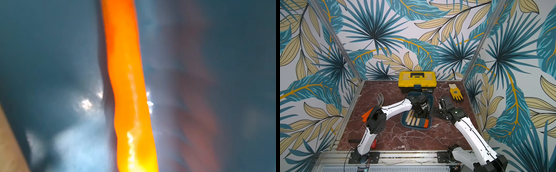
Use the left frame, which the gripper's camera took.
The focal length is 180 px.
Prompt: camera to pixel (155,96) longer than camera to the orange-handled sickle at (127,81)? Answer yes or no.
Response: Yes.

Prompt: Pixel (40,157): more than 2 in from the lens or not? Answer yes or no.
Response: Yes.

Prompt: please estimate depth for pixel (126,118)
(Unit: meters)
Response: 0.094 m.

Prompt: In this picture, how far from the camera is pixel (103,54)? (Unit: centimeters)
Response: 9.2 cm.

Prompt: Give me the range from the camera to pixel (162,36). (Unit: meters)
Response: 0.095 m.

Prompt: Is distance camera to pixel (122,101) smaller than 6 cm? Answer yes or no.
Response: No.

